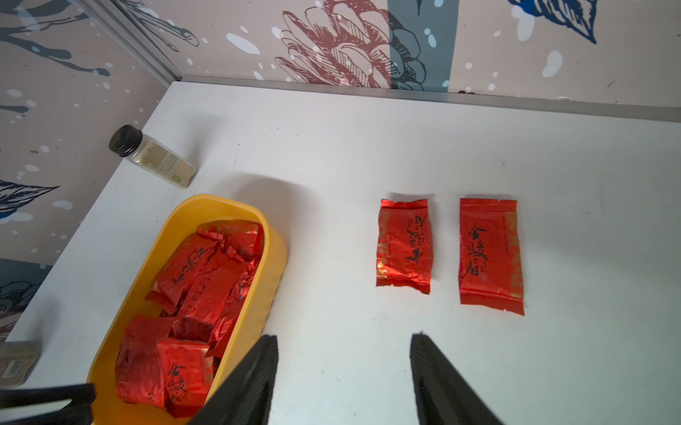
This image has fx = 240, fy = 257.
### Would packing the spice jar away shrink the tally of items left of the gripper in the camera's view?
yes

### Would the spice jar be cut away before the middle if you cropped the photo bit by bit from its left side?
yes

